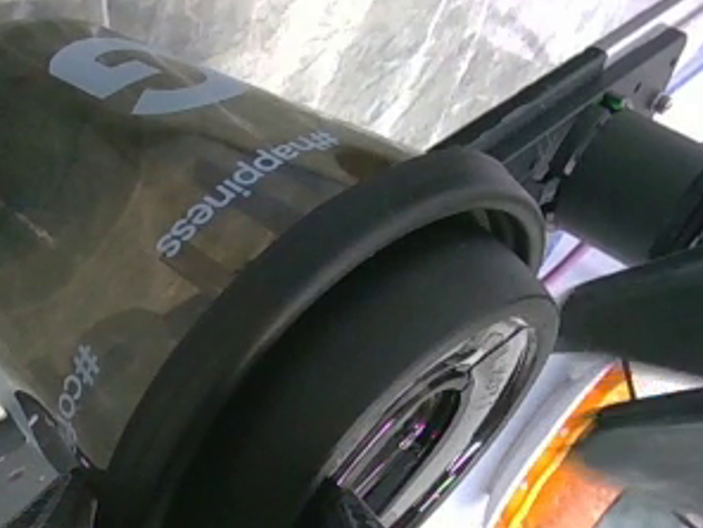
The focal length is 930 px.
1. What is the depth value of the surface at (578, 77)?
0.444 m.
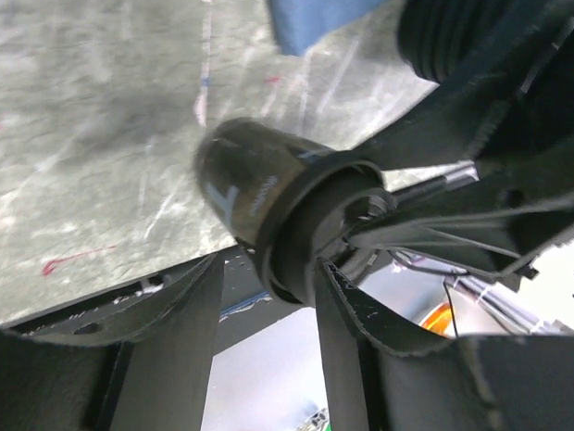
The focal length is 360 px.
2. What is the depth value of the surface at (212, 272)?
0.124 m.
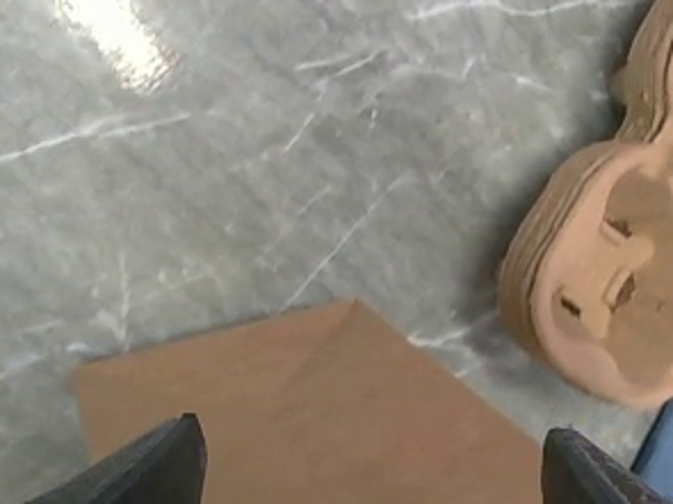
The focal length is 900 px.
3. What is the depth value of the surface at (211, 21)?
0.369 m.
